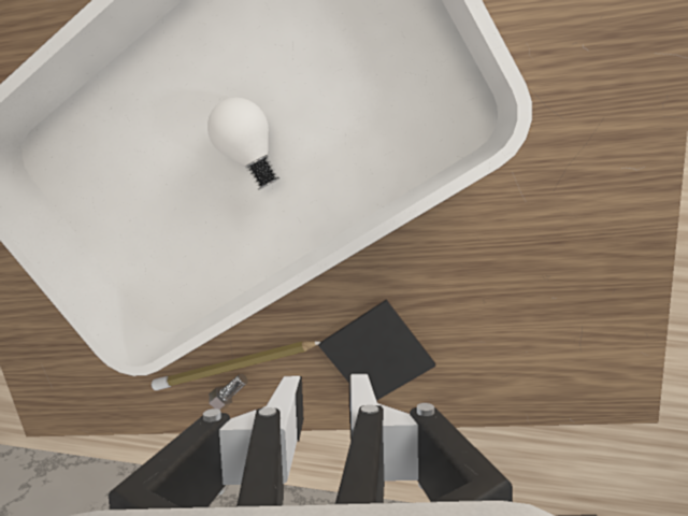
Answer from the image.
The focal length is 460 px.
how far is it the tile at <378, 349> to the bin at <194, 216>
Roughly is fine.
roughly 0.16 meters
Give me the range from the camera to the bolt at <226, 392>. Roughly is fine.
roughly 0.36 meters
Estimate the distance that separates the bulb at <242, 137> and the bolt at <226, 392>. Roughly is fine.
roughly 0.20 meters
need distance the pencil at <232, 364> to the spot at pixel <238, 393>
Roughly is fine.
roughly 0.03 meters
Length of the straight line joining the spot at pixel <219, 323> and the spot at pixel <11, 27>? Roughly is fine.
roughly 0.24 meters
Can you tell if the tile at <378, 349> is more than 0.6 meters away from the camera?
no
